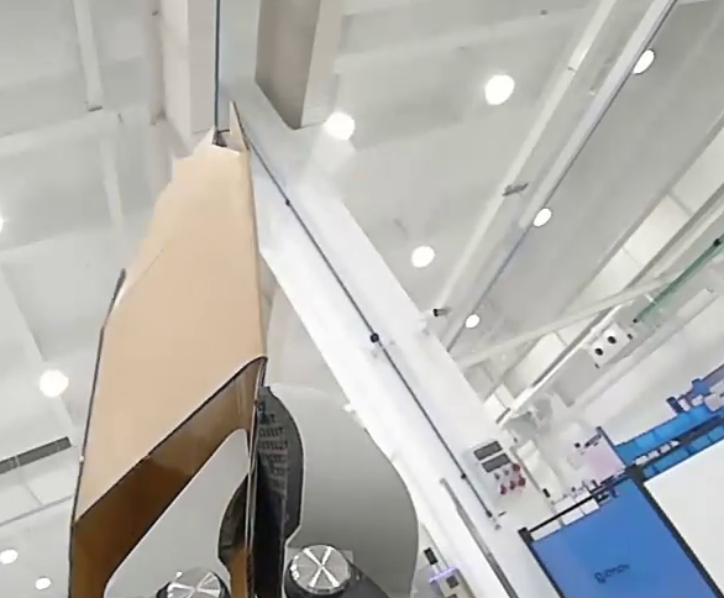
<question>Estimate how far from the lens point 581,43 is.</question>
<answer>174.9 inches</answer>
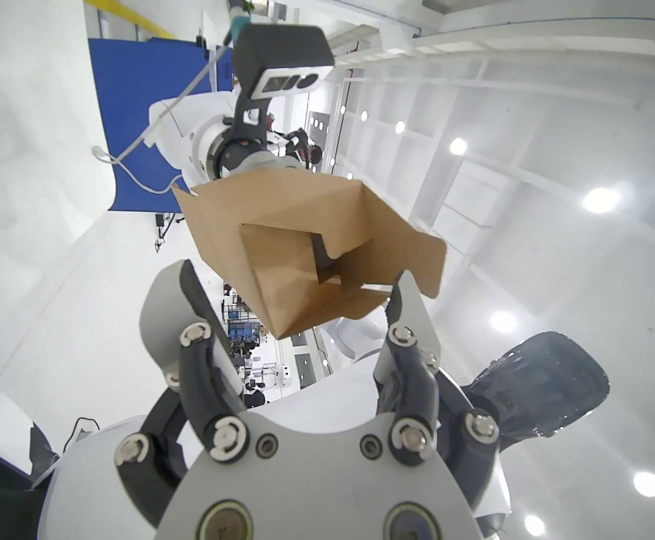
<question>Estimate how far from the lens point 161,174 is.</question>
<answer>38.3 inches</answer>
